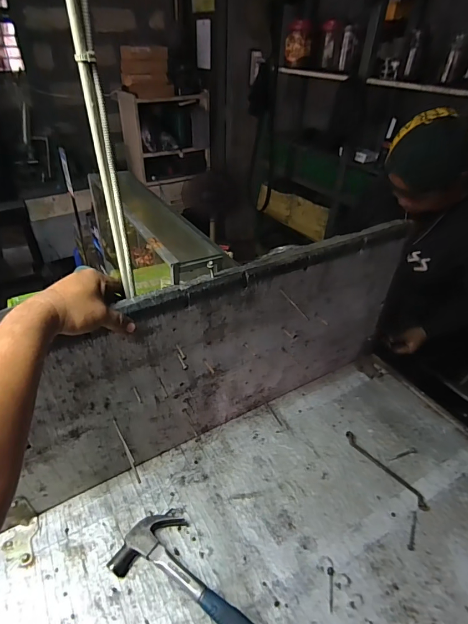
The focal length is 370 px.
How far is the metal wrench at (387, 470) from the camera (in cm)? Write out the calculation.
Edges: (346, 432), (429, 509)
Actual size across the view ≈ 23.0 cm
Apparent size = √((429 - 346)² + (509 - 432)²) = 113 px
Depth = focal length × actual size / apparent size = 370 × 23.0 / 113 = 75.3 cm
